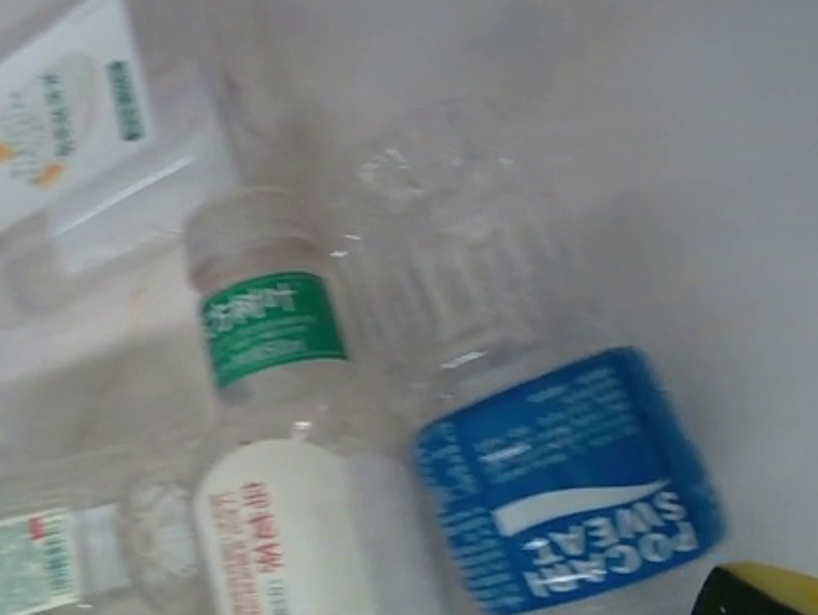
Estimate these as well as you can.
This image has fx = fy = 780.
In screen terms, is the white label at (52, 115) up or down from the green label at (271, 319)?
up
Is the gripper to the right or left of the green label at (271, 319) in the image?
right
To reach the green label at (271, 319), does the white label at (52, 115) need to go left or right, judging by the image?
right
